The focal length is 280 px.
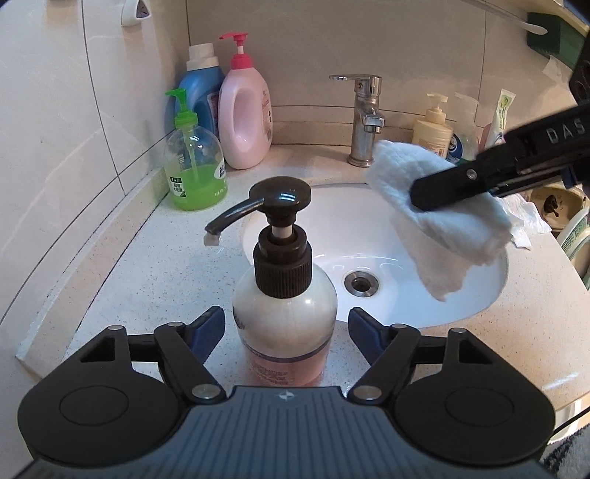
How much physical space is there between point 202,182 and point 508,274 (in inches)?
16.27

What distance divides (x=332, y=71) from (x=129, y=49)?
0.360m

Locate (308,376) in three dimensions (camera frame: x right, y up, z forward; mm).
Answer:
(12, -80, 155)

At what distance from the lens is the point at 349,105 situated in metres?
0.485

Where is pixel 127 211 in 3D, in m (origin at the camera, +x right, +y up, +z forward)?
(-0.207, 0.044, 0.308)

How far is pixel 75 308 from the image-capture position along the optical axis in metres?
0.216

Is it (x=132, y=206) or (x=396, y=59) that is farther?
(x=396, y=59)

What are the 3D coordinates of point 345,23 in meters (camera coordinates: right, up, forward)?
(0.104, 0.408, 0.374)

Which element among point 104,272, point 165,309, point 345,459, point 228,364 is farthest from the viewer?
point 104,272

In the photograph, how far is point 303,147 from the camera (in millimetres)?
523

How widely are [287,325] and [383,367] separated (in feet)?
0.202

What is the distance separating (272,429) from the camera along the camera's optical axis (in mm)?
48

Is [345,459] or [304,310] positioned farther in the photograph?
[304,310]

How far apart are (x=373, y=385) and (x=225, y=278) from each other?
0.227 meters

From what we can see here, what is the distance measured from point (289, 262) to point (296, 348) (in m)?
0.048

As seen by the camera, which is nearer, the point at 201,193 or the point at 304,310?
the point at 304,310

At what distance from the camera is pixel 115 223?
285 mm

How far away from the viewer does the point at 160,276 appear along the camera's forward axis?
0.900ft

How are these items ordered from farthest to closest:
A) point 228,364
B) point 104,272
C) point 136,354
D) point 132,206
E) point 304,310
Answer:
point 132,206 > point 104,272 > point 228,364 > point 304,310 > point 136,354

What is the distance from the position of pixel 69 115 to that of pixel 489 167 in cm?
35.5

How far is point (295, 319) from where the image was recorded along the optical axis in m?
0.126

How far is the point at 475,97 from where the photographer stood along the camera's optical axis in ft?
1.376

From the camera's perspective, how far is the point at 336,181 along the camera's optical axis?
17.33 inches
